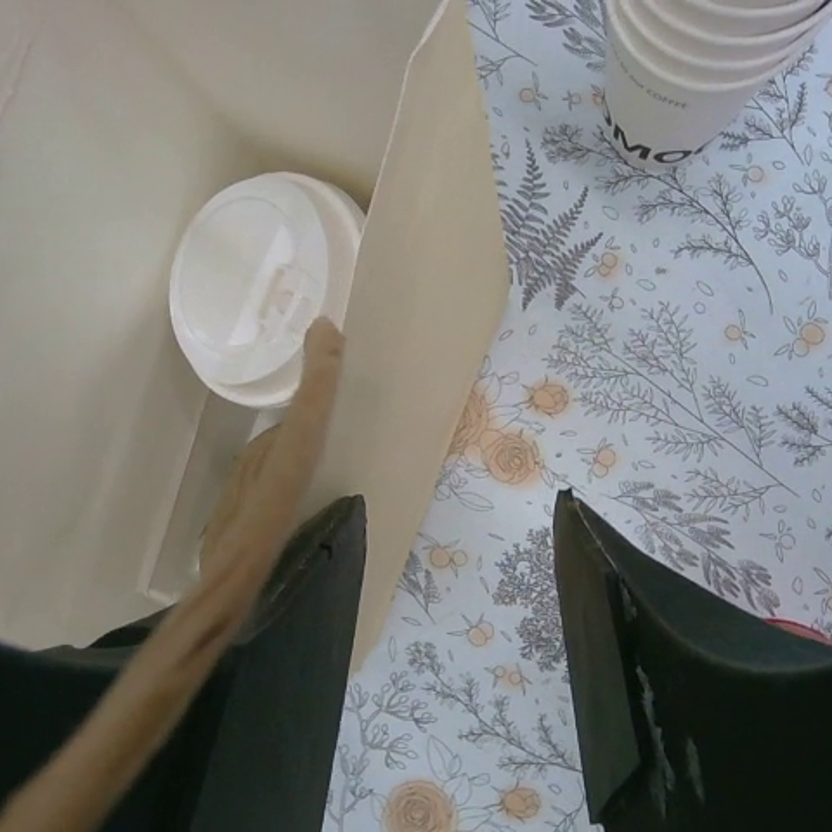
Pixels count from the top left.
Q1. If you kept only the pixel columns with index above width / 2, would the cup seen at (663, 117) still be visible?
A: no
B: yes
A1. B

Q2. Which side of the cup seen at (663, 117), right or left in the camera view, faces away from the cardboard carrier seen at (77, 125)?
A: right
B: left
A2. A

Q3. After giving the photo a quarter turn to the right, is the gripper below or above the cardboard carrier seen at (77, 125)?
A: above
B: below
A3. B

